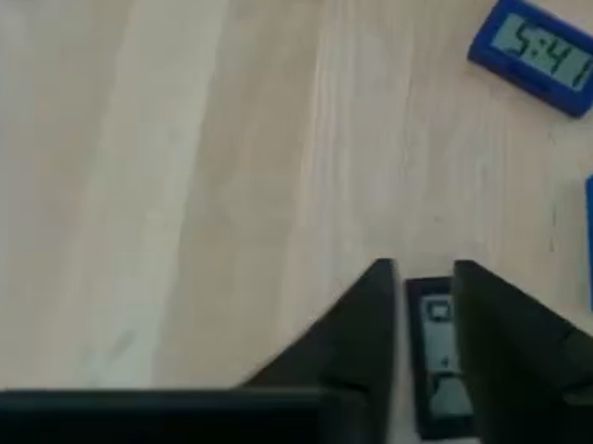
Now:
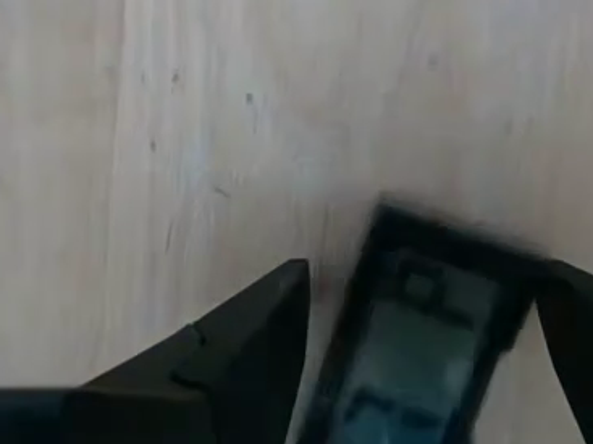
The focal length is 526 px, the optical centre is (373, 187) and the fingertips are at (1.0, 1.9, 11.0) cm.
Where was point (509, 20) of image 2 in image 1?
[469, 199]
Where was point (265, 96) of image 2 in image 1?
[359, 233]
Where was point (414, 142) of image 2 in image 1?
[429, 253]
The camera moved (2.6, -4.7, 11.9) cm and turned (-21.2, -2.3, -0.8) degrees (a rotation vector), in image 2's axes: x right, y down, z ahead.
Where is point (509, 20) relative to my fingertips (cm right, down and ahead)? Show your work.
Match in image 1: (469, 199)
Lens distortion: small, but the parallax is too slight for a reliable depth
Depth ~ 10.9 cm
Right of the camera = (x - centre x) * depth / focal length = (509 - 373) * 10.9 / 526 = 2.8 cm
Down from the camera = (y - centre y) * depth / focal length = (20 - 187) * 10.9 / 526 = -3.5 cm
Offset = (right, down, depth) - fingertips = (2.8, -3.5, 10.9) - (1.0, 1.9, 11.0) = (1.8, -5.4, -0.1) cm
Is that point where the fingertips would close? no
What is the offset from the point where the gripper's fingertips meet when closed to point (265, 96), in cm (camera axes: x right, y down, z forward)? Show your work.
Match in image 1: (359, 233)
Lens distortion: small
With the camera's turn undone = (359, 233) rotated by (21.2, 2.3, 0.8) degrees = (381, 34)
Disparity in x = 381 - 265 = 116 px
Pixels from centre = 381 - 373 = 8 px
Depth = (focal length * move right - pixels from centre * move ahead) / disparity = (526 * 2.6 - 8 * 11.9) / 116 = (1367.6 - 95.2) / 116 = 1272.4 / 116 = 11.0 cm
Right of the camera = (x - centre x) * depth / focal length = (265 - 373) * 11.0 / 526 = -2.3 cm
Down from the camera = (y - centre y) * depth / focal length = (96 - 187) * 11.0 / 526 = -1.9 cm
Offset = (right, down, depth) - fingertips = (-2.3, -1.9, 11.0) - (1.0, 1.9, 11.0) = (-3.3, -3.8, 0.0) cm
Is that point where the fingertips would close? no
